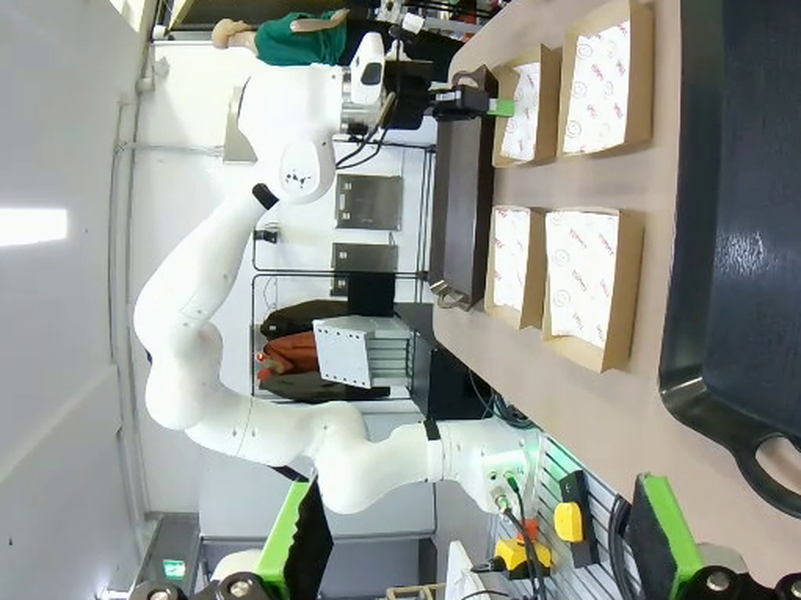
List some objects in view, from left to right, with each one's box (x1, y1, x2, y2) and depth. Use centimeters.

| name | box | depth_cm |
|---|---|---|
| green exit sign | [163, 559, 187, 580] | 392.9 |
| orange jacket | [259, 332, 320, 379] | 401.2 |
| dark brown tray | [429, 66, 498, 307] | 96.8 |
| cardboard box | [484, 205, 547, 329] | 67.4 |
| cardboard box | [492, 45, 561, 168] | 61.5 |
| yellow emergency stop button | [495, 539, 553, 572] | 94.4 |
| cardboard box | [542, 207, 644, 373] | 49.6 |
| yellow emergency stop button | [553, 503, 585, 544] | 84.0 |

